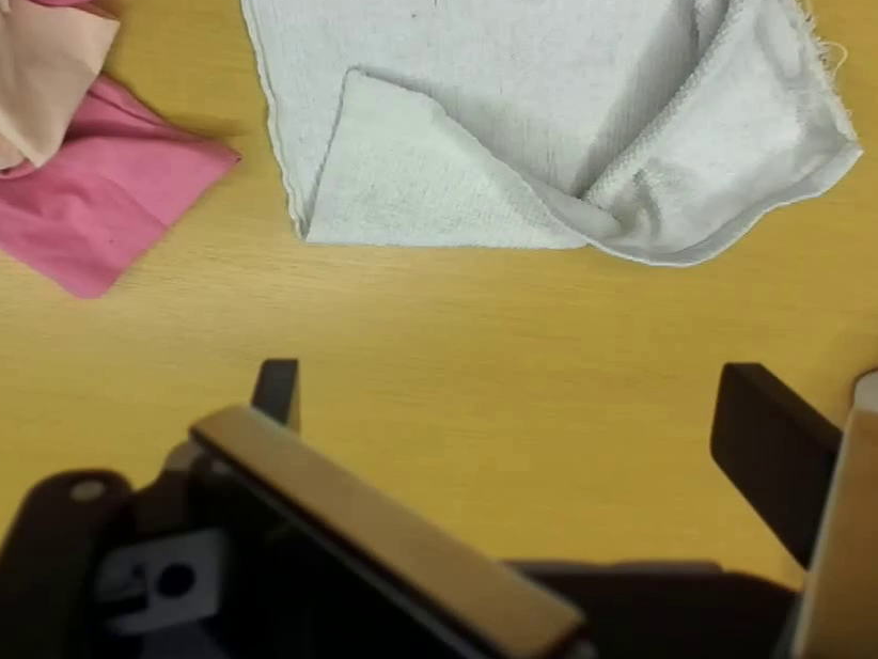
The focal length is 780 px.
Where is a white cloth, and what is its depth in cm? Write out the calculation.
Pixel: (536, 48)
Edges: (261, 77), (828, 77)
Size in pixels = 828 − 261 = 567 px
True size ≈ 35.9 cm
Distance from the camera = focal length × true size / size in pixels = 780 × 35.9 / 567 = 49.4 cm
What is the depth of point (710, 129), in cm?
52.1
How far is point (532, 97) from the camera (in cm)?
51.6
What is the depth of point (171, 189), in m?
0.521
